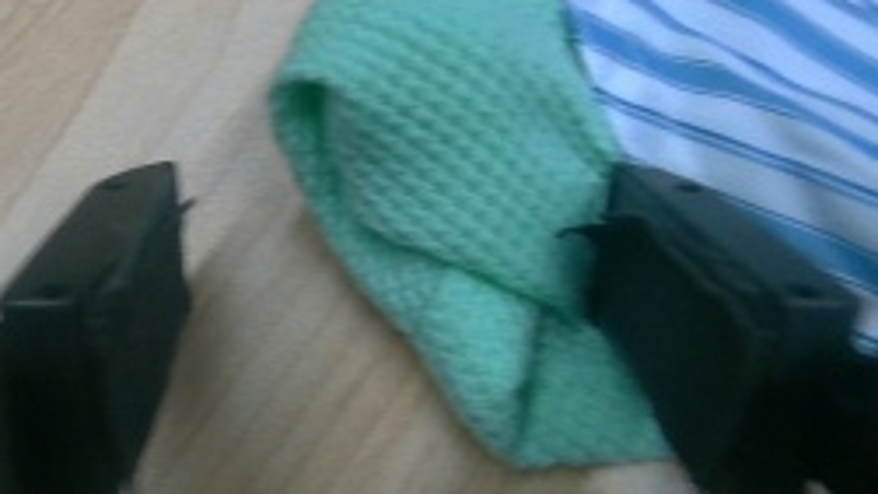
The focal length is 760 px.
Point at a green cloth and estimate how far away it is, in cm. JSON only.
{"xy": [445, 138], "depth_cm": 8.9}
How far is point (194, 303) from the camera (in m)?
0.108
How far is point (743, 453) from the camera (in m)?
0.070
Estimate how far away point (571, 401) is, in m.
0.089
